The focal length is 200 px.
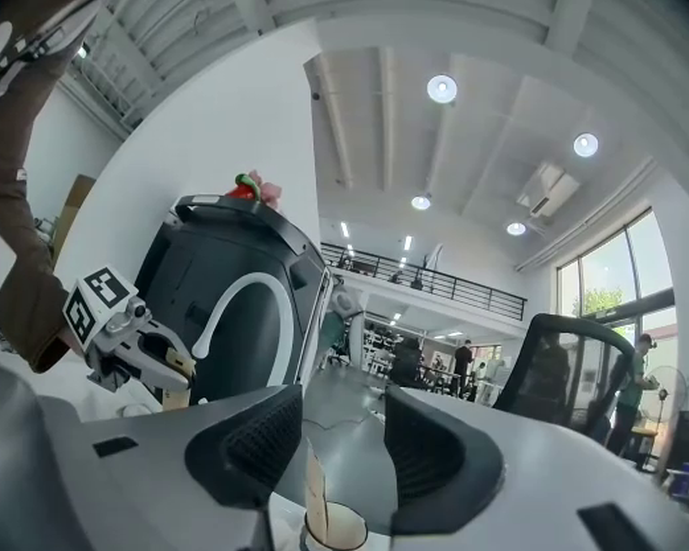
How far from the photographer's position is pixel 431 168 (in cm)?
532.0

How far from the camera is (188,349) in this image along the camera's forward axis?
0.401 m

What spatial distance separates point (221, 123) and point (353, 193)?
6.753 meters

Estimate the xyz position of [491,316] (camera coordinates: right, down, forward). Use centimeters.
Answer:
(459.5, 122.5, 535.7)

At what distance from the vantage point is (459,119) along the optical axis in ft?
12.209

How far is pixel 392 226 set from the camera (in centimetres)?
683.9

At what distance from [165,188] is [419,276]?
6.612 meters

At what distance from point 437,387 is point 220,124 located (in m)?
4.429

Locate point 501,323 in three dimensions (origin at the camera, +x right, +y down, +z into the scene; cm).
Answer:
(496.4, 143.3, 524.3)

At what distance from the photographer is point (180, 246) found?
1.717 feet

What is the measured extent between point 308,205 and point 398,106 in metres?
3.873

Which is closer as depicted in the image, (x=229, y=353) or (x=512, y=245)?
(x=229, y=353)

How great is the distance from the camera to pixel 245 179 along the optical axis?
524 millimetres

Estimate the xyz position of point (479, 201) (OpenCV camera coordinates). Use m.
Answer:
(4.235, -2.380, 5.468)

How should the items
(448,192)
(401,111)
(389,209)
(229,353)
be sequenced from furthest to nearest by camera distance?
(389,209) > (448,192) > (401,111) > (229,353)

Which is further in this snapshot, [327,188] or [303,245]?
[327,188]

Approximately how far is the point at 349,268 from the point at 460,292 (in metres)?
3.736

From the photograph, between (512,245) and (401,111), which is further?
(512,245)

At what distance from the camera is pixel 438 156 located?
189.63 inches

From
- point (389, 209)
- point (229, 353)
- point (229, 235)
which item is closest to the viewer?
point (229, 353)

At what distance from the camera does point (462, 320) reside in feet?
18.203

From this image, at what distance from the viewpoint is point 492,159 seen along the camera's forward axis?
4097 mm

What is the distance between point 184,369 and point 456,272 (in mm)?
7102
